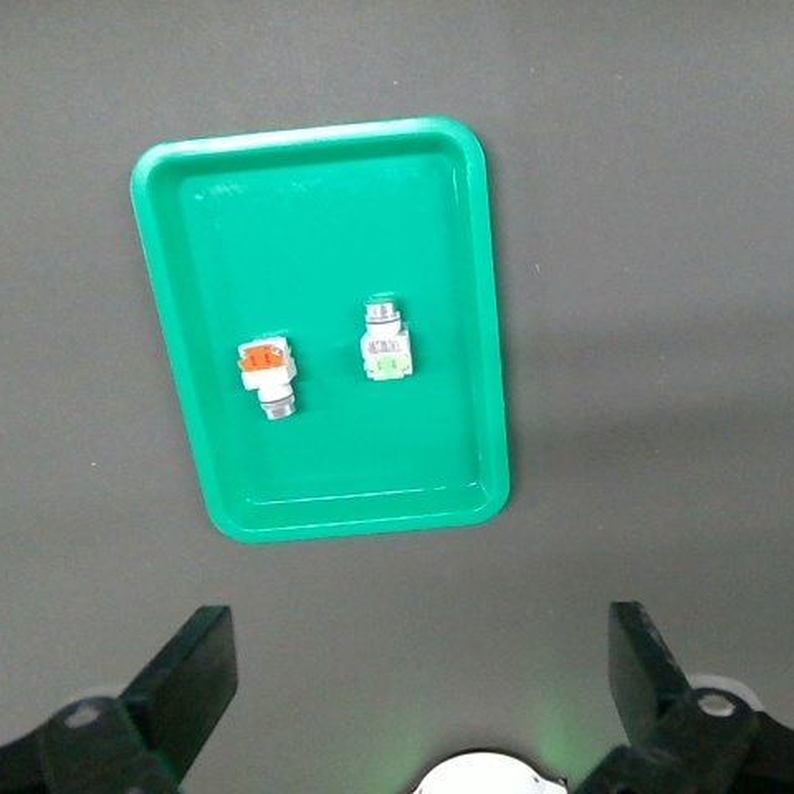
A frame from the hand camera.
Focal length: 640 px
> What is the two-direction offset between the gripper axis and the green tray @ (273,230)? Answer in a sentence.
Shift 142 mm to the left and 169 mm up.
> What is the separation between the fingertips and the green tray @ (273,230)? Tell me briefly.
Around 422 mm to the green tray.
